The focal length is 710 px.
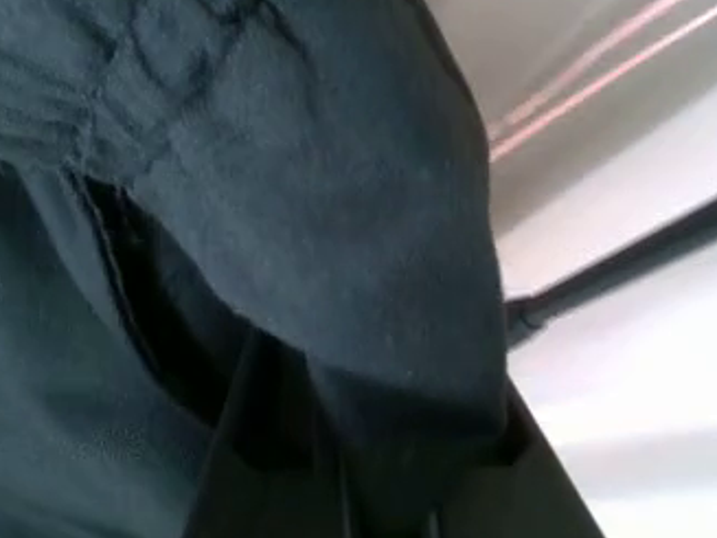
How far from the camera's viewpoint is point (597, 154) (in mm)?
700

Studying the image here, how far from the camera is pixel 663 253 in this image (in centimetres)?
39.7

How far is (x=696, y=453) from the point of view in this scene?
85.8 centimetres

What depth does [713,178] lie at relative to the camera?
67.0 centimetres

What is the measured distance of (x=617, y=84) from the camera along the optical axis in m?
0.662

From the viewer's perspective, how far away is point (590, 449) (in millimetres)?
959

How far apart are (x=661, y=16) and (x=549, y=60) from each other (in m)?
0.139

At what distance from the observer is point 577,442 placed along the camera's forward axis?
97.3 cm

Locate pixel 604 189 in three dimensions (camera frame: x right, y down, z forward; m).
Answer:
(0.246, -0.079, 0.731)

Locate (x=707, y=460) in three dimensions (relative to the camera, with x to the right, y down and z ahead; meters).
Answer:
(0.405, 0.223, 0.847)

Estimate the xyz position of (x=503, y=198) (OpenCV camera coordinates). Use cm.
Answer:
(16.3, -8.0, 82.2)

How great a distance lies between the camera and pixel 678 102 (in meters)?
0.614

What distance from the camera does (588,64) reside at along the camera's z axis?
0.684 meters

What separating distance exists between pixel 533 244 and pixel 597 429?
0.271 m
